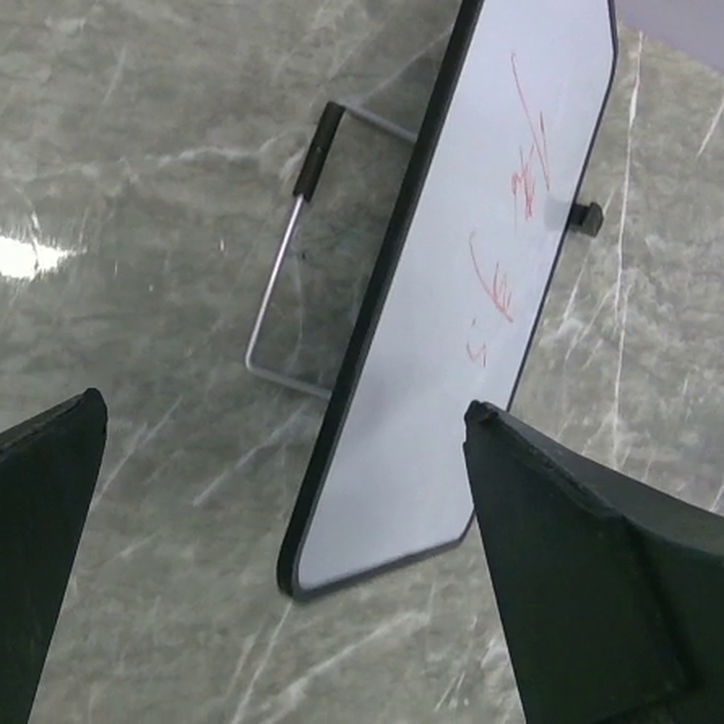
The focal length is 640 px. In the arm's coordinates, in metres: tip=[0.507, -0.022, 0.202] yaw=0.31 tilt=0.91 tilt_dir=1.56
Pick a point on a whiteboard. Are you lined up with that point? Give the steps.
Whiteboard: pixel (478, 228)
Spot straight below the gripper: (163, 362)
Offset right in the picture ≈ 0.101 m
Offset up in the picture ≈ 0.058 m
Picture right, in the arm's axes = (cos(yaw), sin(yaw)) = (cos(0.31), sin(0.31)) = (0.952, 0.305)
Picture up, in the arm's axes = (-sin(yaw), cos(yaw)) = (-0.305, 0.952)
Move = offset right · picture right + offset up · picture up = 0.101 · (0.952, 0.305) + 0.058 · (-0.305, 0.952) = (0.078, 0.086) m
Target = tip + move = (0.507, -0.022) + (0.078, 0.086) = (0.585, 0.064) m
Distance to move = √(0.078² + 0.086²) = 0.116 m
Lined up (within 0.02 m)? 0.116 ≥ 0.02, so no
